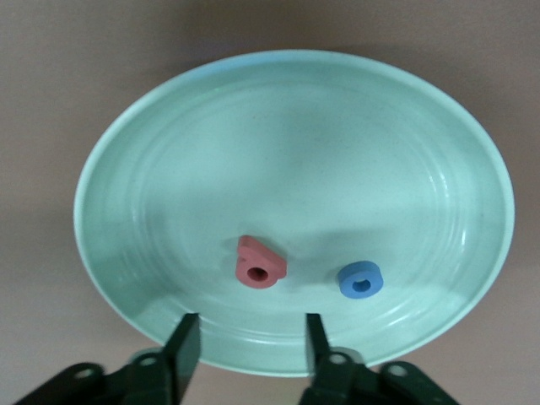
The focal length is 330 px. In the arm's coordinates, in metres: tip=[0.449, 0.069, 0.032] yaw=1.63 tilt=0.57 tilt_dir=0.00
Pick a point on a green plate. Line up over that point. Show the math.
Green plate: at (331, 156)
Where the gripper would land: (255, 285)
Gap right in the picture ≈ 0.037 m
Gap up in the picture ≈ 0.078 m
Picture right, in the arm's axes = (cos(yaw), sin(yaw)) = (cos(1.63), sin(1.63)) = (-0.059, 0.998)
Picture up, in the arm's axes = (-sin(yaw), cos(yaw)) = (-0.998, -0.059)
Move = gap right × picture right + gap up × picture up = 0.037 × (-0.059, 0.998) + 0.078 × (-0.998, -0.059) = (-0.080, 0.032) m
Target = tip + move = (0.449, 0.069) + (-0.080, 0.032) = (0.369, 0.101) m
Length of the move = √((-0.080)² + 0.032²) = 0.086 m
Lined up before moving (within 0.02 m)? 0.086 ≥ 0.02, so no
